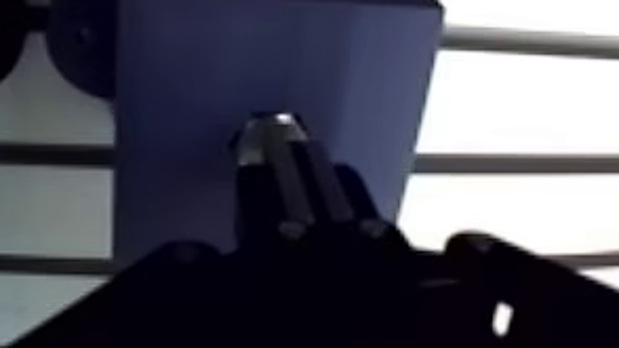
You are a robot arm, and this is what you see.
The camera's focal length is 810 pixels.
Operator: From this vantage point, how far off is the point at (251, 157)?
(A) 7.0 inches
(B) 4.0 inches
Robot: A
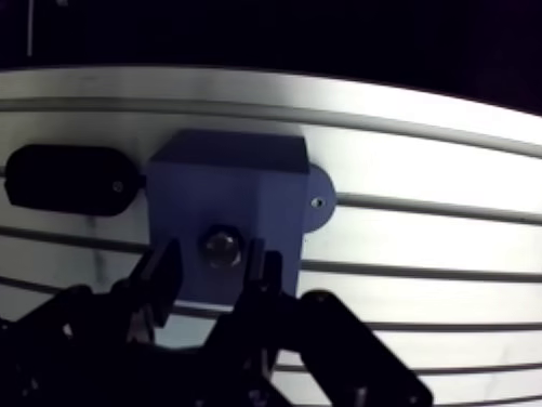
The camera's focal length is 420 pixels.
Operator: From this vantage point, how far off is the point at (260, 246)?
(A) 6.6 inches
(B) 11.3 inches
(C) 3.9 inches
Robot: A
